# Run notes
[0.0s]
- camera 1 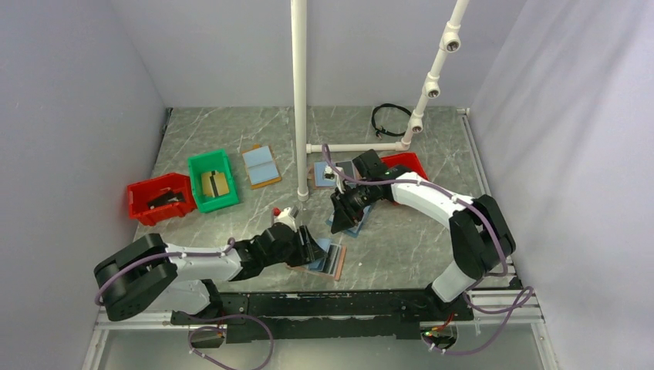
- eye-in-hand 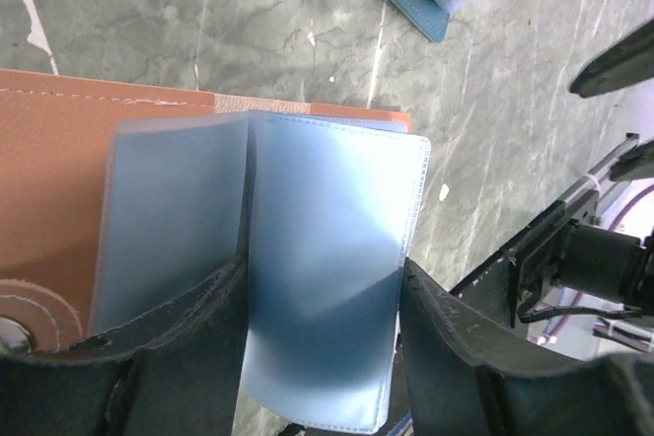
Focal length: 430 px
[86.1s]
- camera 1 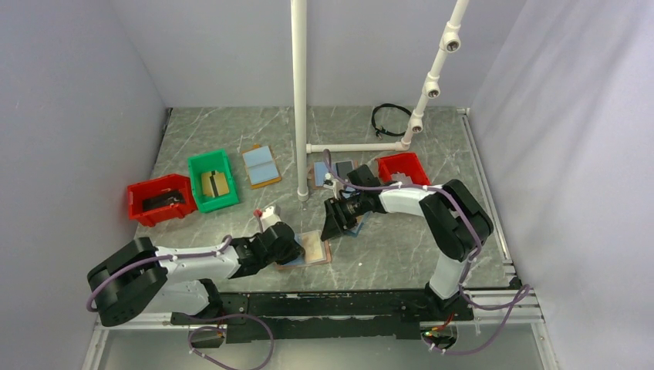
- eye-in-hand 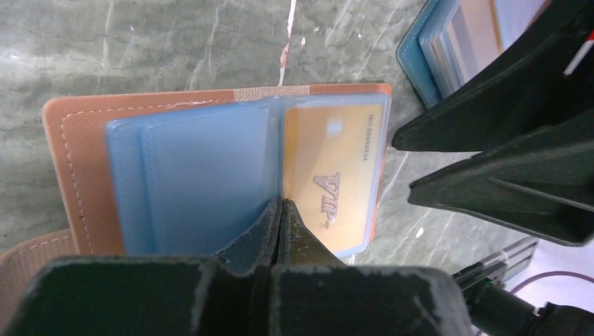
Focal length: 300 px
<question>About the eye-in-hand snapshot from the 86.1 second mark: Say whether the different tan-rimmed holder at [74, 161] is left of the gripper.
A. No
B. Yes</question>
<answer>B.</answer>
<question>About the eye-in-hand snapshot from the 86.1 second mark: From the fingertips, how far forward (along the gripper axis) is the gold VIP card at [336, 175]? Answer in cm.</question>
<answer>1.7 cm</answer>
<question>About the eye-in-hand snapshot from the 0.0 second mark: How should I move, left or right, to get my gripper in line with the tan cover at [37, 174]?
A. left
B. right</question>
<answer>A.</answer>
